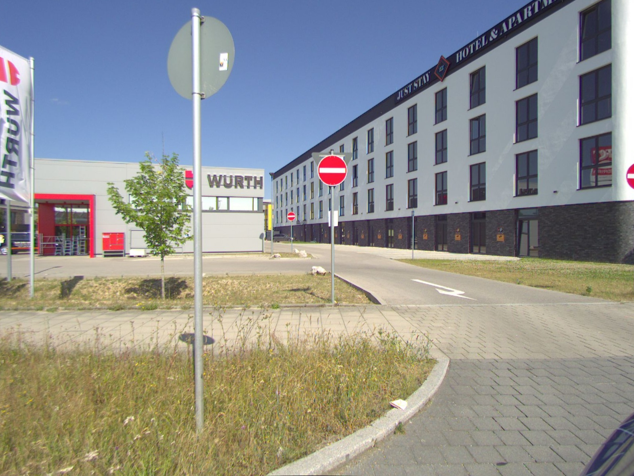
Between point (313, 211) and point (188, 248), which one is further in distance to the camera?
point (313, 211)

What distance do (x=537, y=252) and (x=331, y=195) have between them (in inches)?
1307

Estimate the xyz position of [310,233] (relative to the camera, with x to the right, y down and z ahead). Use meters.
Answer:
(-1.04, -0.67, 63.34)

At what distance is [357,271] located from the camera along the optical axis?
1689 cm

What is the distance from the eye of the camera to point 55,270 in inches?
759

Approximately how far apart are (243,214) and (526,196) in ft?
65.8

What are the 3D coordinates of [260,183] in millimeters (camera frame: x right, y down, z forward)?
(-4583, -4227, 31832)

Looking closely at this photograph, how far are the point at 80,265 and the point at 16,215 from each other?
62814 mm

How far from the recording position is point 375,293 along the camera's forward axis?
8.23 metres

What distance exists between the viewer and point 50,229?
31.0m

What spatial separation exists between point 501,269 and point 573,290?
5683 millimetres

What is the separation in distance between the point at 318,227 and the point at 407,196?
24796 millimetres

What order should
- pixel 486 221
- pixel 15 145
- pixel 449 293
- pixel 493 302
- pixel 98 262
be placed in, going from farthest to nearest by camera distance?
1. pixel 486 221
2. pixel 98 262
3. pixel 15 145
4. pixel 449 293
5. pixel 493 302

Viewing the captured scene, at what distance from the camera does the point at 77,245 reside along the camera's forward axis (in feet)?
103

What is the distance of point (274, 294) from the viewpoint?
907cm

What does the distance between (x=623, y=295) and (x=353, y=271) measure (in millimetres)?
9579

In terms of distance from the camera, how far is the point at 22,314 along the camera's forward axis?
6.83 metres

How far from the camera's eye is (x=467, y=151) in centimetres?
2826

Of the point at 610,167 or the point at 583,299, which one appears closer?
the point at 583,299

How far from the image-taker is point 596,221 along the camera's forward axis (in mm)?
19596

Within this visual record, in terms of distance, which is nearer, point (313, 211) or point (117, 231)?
point (117, 231)

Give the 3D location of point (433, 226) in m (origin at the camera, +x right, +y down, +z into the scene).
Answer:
(9.52, -0.92, 32.11)

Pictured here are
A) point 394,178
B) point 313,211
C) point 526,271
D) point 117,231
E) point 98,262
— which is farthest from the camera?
point 313,211
